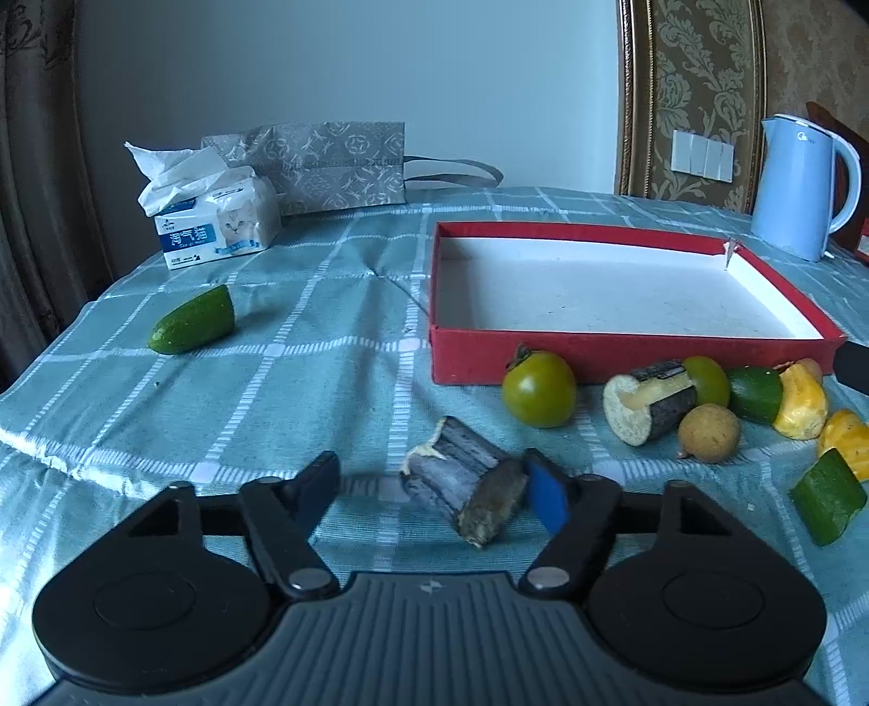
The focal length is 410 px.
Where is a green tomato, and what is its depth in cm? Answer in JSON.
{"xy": [538, 389], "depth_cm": 17.2}
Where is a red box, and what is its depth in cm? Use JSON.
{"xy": [598, 353], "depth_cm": 19.2}
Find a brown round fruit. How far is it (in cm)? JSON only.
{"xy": [709, 432], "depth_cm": 14.6}
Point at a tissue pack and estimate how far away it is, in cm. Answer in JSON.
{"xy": [218, 228], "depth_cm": 38.5}
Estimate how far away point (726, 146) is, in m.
0.617
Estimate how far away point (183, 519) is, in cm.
7.5
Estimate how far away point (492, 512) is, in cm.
12.9
